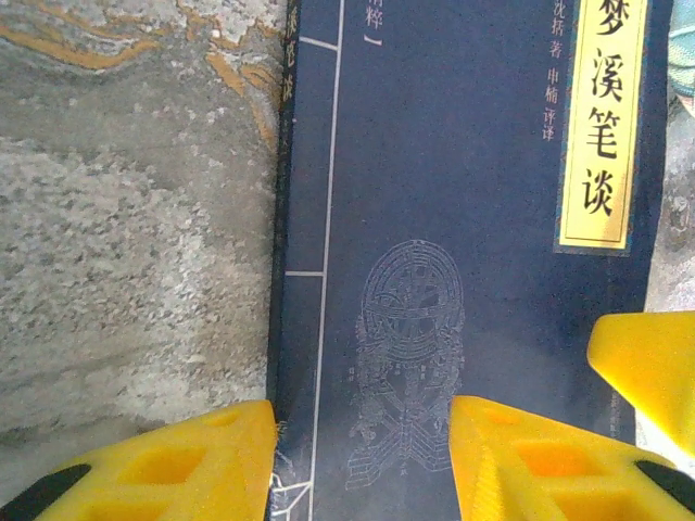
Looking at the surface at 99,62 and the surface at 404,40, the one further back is the surface at 404,40.
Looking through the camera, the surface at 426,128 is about 4.1 inches away.
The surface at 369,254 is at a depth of 3.9 inches.
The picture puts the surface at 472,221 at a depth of 4.5 inches.
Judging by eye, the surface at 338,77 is 3.7 inches from the camera.
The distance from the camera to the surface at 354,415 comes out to 4.0 inches.
